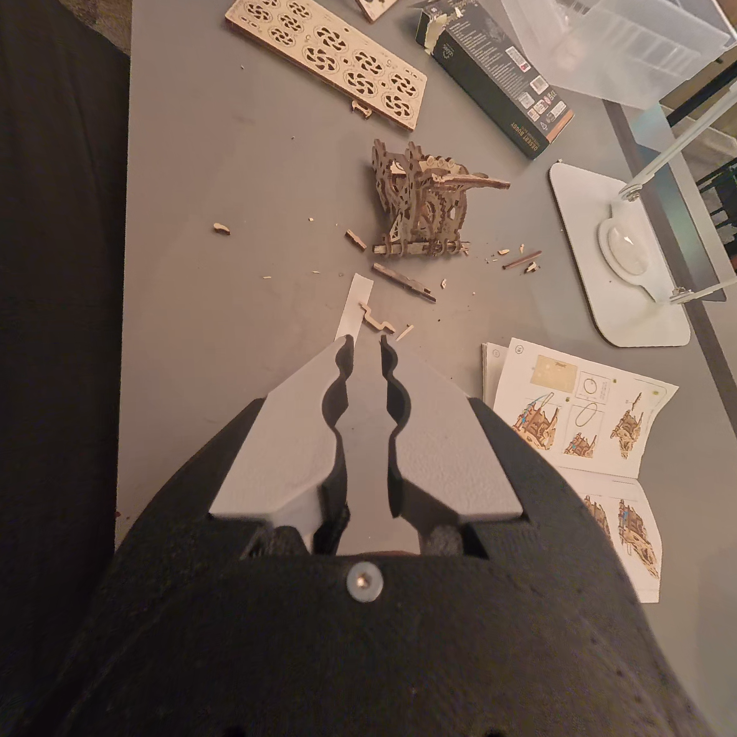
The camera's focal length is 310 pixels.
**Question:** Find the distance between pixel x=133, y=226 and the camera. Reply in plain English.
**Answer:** The camera is 179 mm from pixel x=133, y=226.

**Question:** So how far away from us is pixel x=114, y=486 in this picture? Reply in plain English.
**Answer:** That's 147 mm.

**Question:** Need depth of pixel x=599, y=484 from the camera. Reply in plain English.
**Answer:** 248 mm, roughly.

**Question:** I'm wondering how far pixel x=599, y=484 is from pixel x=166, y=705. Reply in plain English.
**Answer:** They're about 302 mm apart.

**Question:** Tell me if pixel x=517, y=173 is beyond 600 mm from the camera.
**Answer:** No.

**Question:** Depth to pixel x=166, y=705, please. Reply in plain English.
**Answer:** Around 38 mm.

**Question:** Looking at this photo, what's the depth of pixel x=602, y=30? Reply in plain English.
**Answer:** 352 mm.

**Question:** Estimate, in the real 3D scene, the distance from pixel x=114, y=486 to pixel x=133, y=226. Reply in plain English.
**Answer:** 143 mm

